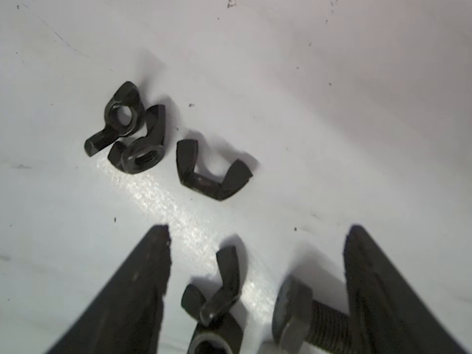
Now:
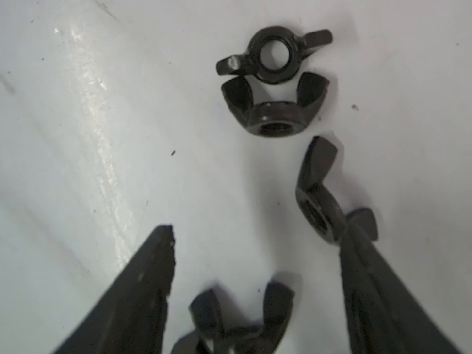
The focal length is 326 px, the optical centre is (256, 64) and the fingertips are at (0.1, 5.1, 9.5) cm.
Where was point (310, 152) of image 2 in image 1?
[175, 155]
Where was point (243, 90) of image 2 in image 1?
[117, 150]
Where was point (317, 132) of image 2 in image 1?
[178, 138]
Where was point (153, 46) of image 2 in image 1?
[59, 165]
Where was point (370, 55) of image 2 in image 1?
[177, 67]
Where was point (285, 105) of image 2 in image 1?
[140, 140]
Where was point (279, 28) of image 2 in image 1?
[113, 100]
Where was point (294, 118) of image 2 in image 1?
[151, 144]
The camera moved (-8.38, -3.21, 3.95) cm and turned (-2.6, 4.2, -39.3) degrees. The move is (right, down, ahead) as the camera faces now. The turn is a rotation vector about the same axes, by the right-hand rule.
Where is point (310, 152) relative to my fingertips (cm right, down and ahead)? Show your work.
Match in image 1: (175, 155)
Lens distortion: small
Without the rotation = (175, 155) rotated by (2.6, -4.2, 39.3) degrees = (116, 62)
Parallax in x = 116 - 310 = -194 px
Pixels from centre = 116 - 256 = -140 px
Depth = (focal length × move right - pixels from centre × move ahead) / parallax = (326 × (-8.38) - (-140) × 3.95) / (-194) = (-2731.88 - (-553)) / (-194) = -2178.88 / (-194) = 11.2 cm
Right of the camera ≈ 1.9 cm
Down from the camera ≈ 2.8 cm
Offset = (right, down, depth) - fingertips = (1.9, 2.8, 11.2) - (0.1, 5.1, 9.5) = (1.8, -2.3, 1.7) cm
Between the fingers? no
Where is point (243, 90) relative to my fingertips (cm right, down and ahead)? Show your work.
Match in image 1: (117, 150)
Lens distortion: small
Without the rotation = (117, 150) rotated by (2.6, -4.2, 39.3) degrees = (71, 20)
Parallax in x = 71 - 243 = -172 px
Pixels from centre = 71 - 256 = -185 px
Depth = (focal length × move right - pixels from centre × move ahead) / parallax = (326 × (-8.38) - (-185) × 3.95) / (-172) = (-2731.88 - (-730.75)) / (-172) = -2001.13 / (-172) = 11.6 cm
Right of the camera = (x - centre x) × depth / focal length = (243 - 256) × 11.6 / 326 = -0.5 cm
Down from the camera = (y - centre y) × depth / focal length = (90 - 64) × 11.6 / 326 = 0.9 cm
Offset = (right, down, depth) - fingertips = (-0.5, 0.9, 11.6) - (0.1, 5.1, 9.5) = (-0.6, -4.2, 2.1) cm
Between the fingers? no
